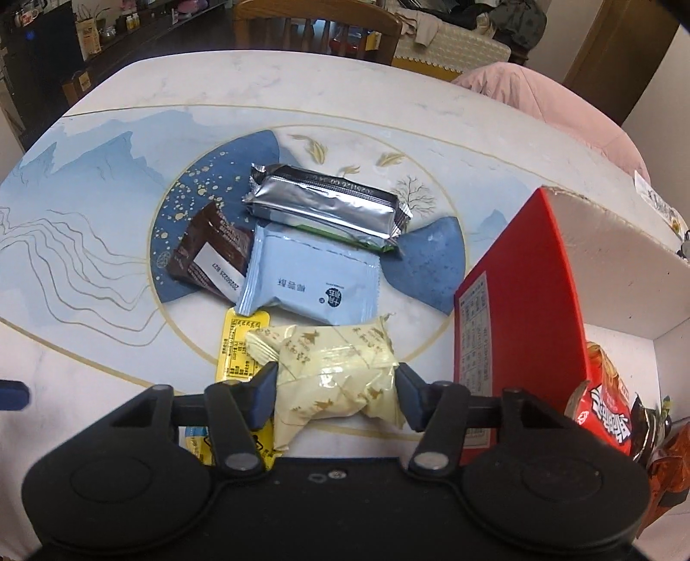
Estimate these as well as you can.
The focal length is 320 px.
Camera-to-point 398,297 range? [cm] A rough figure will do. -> 21
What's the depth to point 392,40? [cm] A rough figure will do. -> 61
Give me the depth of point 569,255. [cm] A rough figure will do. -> 16
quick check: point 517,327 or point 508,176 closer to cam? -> point 517,327
